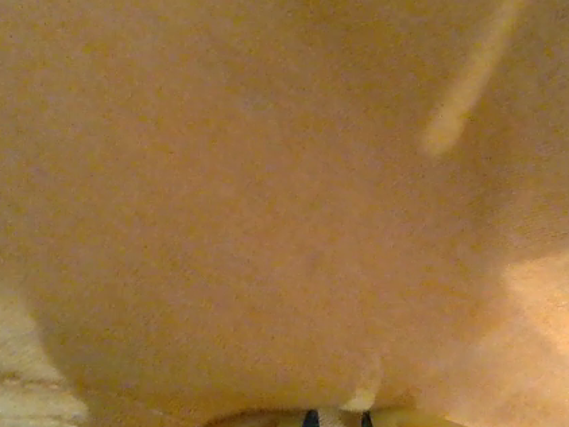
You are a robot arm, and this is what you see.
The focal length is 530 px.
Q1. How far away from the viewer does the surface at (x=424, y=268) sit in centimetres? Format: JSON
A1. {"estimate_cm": 8}

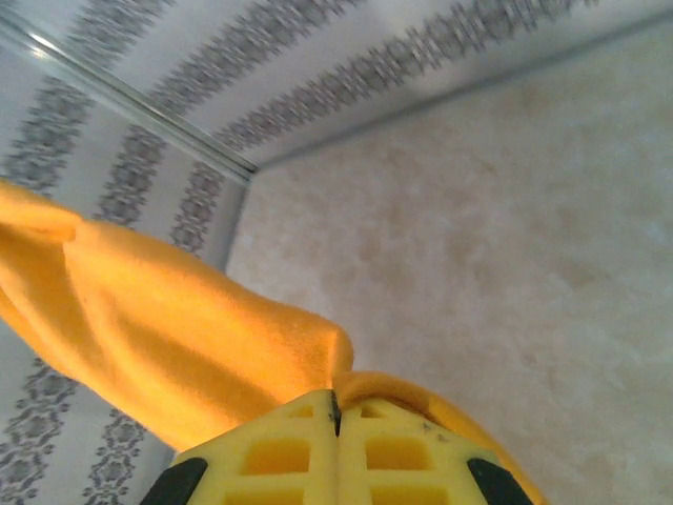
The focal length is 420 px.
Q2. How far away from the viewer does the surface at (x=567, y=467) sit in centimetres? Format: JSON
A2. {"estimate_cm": 33}

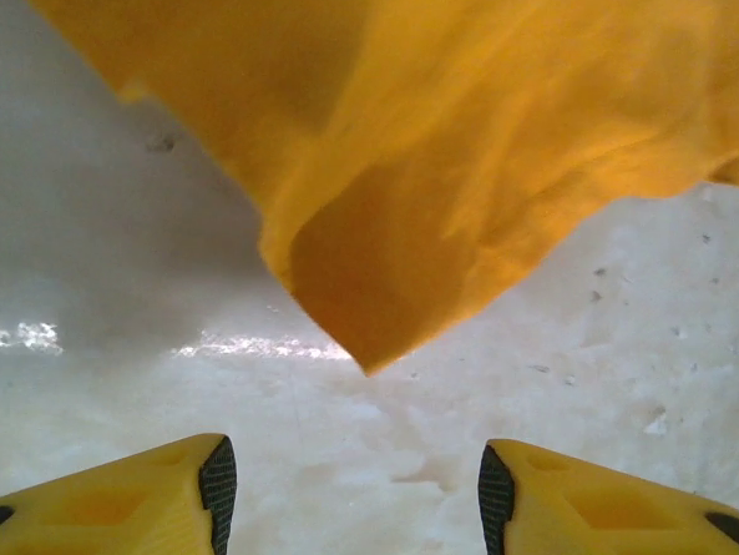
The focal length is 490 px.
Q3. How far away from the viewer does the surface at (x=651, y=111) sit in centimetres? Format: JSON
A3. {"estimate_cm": 14}

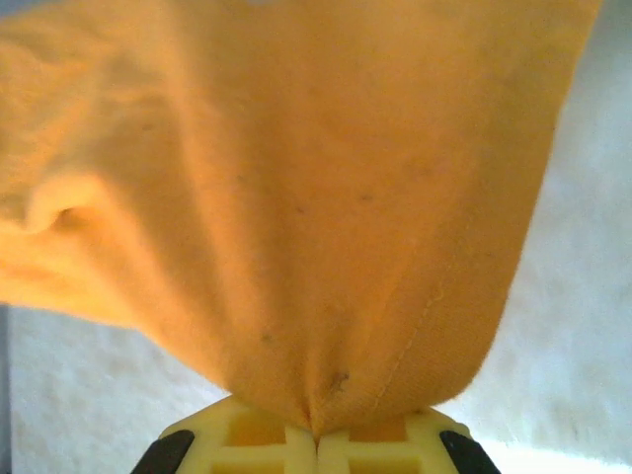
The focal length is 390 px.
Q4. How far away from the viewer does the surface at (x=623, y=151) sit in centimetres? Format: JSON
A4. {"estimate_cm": 23}

